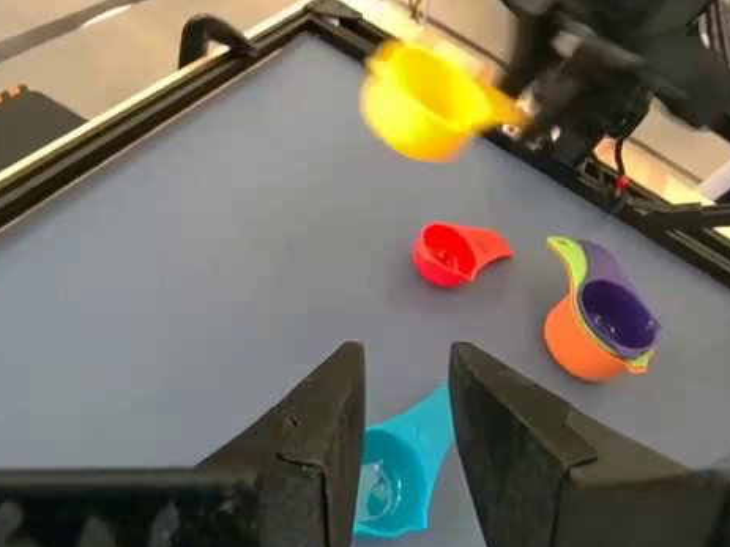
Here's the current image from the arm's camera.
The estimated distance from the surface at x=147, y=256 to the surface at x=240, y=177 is 0.122 m.
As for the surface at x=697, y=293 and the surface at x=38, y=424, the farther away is the surface at x=697, y=293.
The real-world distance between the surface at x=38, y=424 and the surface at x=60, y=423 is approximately 0.012 m.
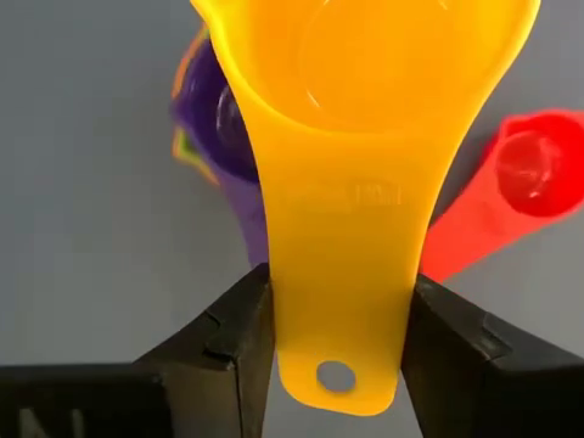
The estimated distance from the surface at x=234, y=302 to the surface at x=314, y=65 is 0.062 m.
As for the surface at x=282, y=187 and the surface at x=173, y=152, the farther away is the surface at x=173, y=152.
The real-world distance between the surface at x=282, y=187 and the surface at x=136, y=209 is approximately 0.179 m.
